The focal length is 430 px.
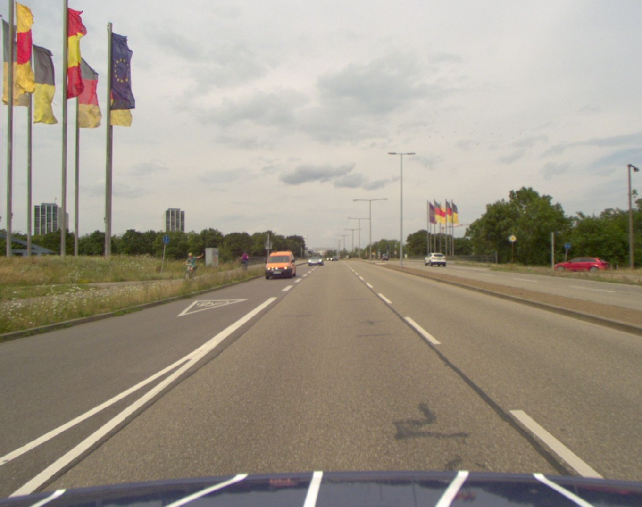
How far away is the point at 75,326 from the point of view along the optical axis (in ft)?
35.8

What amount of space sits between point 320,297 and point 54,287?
13272mm

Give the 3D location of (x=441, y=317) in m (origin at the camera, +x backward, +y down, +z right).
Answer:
(-11.04, 1.64, 3.09)

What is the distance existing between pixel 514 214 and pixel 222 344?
2067 inches

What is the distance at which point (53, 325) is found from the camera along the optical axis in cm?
1071

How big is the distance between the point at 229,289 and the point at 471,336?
1512cm

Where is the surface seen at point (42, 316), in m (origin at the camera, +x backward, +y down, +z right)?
(-10.79, 1.59, -7.05)

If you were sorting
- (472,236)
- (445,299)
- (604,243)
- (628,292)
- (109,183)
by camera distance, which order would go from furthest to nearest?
(472,236) → (604,243) → (109,183) → (628,292) → (445,299)

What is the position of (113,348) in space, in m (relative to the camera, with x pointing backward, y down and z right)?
(-8.32, 1.86, -4.05)

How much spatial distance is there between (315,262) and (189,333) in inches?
1861

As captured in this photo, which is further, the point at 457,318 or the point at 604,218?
the point at 604,218

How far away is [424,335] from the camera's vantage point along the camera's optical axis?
8.69 m

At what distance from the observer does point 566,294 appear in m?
16.5

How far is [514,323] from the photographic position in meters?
9.74

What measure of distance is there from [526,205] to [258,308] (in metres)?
50.1

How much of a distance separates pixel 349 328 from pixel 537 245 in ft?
158

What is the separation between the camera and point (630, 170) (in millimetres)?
30696

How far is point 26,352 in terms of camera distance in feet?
27.6

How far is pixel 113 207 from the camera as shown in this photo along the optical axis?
37.2 m

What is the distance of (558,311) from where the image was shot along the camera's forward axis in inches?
410

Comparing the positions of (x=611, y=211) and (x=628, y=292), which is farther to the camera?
(x=611, y=211)

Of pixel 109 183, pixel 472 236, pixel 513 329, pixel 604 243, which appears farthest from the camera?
pixel 472 236

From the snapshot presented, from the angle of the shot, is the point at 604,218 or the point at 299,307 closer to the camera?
the point at 299,307
